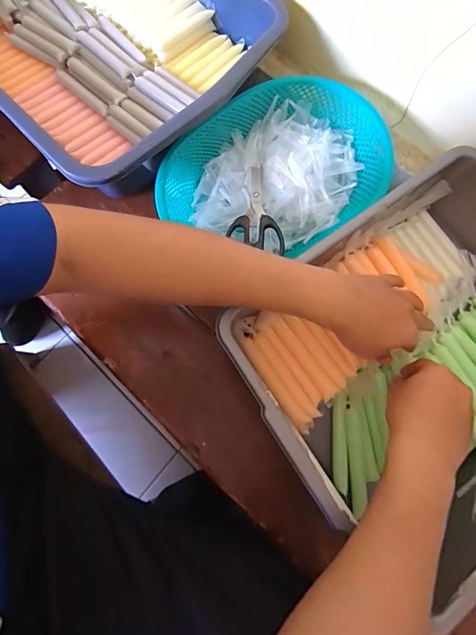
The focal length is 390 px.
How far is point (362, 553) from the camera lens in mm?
337

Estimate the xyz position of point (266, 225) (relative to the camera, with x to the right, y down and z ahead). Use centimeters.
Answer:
(3.7, -12.4, 49.3)

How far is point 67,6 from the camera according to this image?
47.9 cm

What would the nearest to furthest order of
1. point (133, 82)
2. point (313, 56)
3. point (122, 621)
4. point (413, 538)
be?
point (413, 538) < point (122, 621) < point (133, 82) < point (313, 56)

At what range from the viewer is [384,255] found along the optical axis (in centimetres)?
49.1

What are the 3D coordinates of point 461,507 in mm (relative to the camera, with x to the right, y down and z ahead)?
(218, 172, 460)

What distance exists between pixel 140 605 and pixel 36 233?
1.114ft

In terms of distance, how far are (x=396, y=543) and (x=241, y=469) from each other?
20.2cm

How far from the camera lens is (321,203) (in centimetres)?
51.4

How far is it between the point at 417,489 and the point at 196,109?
40.3cm

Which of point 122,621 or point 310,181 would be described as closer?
point 122,621

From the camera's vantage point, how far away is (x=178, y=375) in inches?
20.27

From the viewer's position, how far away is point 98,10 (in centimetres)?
47.5

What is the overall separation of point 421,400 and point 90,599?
34.7 centimetres

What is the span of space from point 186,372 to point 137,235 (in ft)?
0.805

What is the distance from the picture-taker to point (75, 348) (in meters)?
0.788

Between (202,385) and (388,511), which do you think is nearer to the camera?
(388,511)

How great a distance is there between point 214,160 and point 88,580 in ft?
1.532

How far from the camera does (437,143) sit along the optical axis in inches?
20.42

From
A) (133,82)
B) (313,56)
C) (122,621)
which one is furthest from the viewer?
(313,56)

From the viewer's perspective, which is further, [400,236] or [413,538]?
[400,236]

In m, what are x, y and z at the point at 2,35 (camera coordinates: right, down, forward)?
(-0.362, -0.431, 0.496)

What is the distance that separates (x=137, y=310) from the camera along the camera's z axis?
52.4cm
